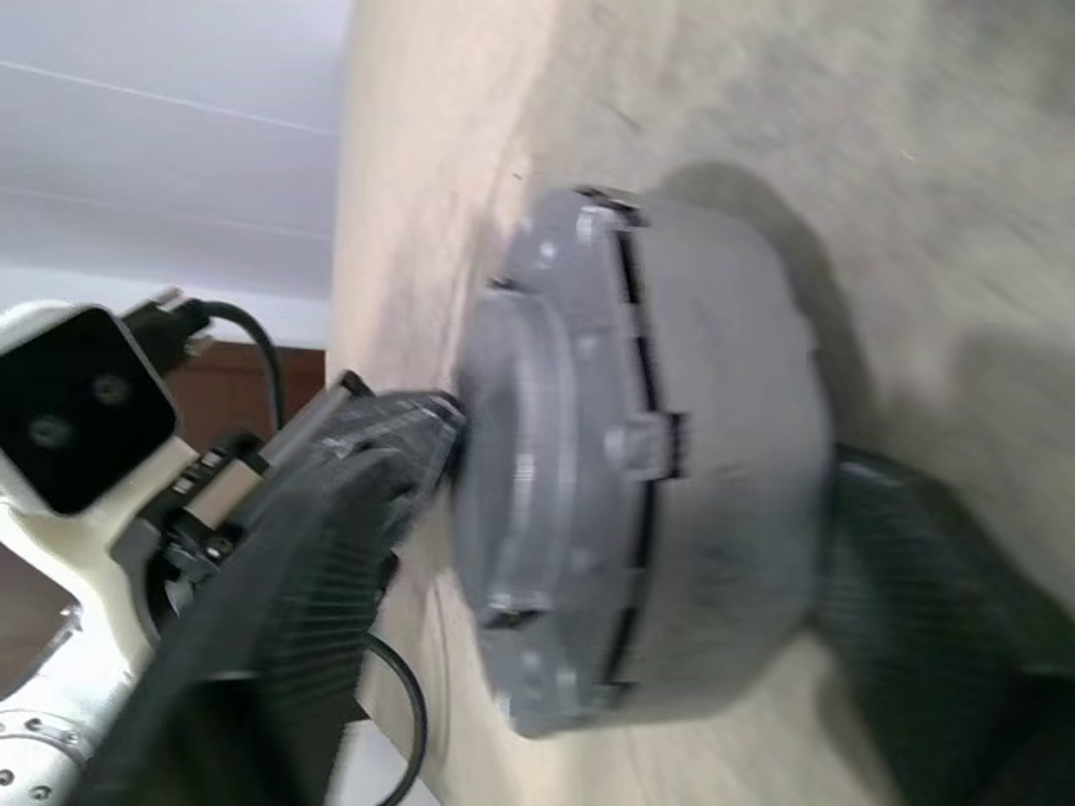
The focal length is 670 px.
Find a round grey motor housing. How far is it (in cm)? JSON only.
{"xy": [647, 452], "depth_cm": 7.7}
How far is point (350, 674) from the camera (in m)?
0.077
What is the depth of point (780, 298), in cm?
8.8
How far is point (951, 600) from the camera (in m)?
0.065
